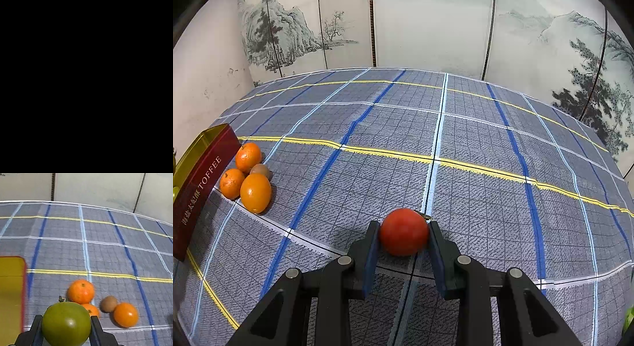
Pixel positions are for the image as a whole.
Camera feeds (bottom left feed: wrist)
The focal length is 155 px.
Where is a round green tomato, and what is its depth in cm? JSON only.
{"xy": [66, 326], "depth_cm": 9.6}
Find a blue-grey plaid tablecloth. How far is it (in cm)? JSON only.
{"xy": [90, 250], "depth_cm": 33.8}
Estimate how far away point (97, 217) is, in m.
0.454
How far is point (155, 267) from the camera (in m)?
0.320
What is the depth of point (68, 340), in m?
0.096
